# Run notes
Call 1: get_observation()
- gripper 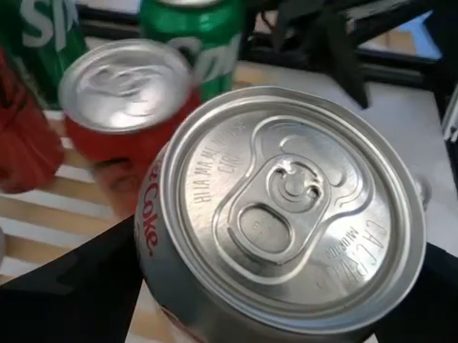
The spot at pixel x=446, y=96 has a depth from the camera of five hundred sixty-two millimetres.
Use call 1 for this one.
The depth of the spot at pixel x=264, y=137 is eighty-one millimetres.
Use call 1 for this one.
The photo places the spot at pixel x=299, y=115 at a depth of eighty-six millimetres.
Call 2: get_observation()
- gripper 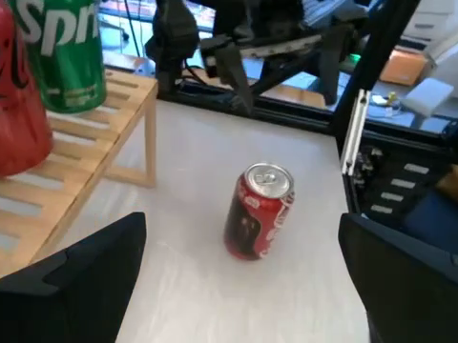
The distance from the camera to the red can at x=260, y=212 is three hundred twenty-five millimetres.
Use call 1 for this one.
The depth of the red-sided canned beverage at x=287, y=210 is seventy-two millimetres.
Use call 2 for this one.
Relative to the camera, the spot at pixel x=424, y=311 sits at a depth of seventy millimetres.
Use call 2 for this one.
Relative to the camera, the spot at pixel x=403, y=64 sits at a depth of two thousand eight hundred ninety-one millimetres.
